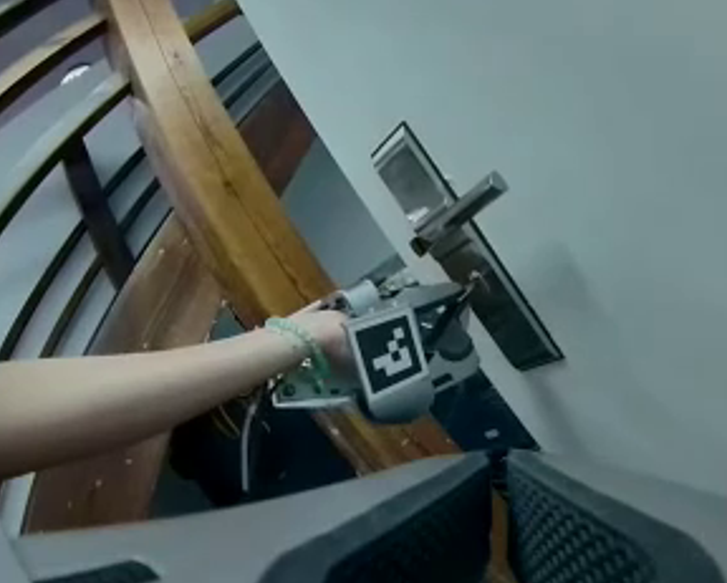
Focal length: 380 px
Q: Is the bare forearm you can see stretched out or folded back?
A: The forearm is stretched out, reaching in from the left.
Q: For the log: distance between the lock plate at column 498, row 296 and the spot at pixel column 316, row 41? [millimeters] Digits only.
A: 399
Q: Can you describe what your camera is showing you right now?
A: Your camera shows a tilted view of a pale door or panel with a metal lever handle on a long plate. A person's arm reaches in from the left, with the hand at a device bearing a black-and-white square marker. Wooden beams and curved bars fill the left side, and dark textured gripper fingers are at the bottom.
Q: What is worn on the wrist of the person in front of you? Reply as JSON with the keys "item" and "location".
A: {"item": "green beaded bracelet", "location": "on the person's wrist"}
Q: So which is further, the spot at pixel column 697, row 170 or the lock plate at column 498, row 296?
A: lock plate at column 498, row 296
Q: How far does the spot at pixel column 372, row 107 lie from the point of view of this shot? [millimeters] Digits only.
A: 441
